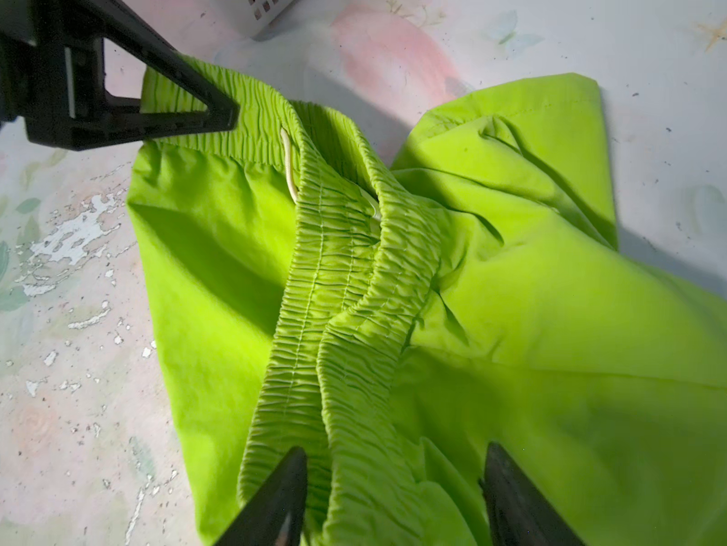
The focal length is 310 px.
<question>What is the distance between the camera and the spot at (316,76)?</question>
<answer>Roughly 290 millimetres.</answer>
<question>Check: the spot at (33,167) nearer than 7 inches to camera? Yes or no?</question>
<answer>No.</answer>
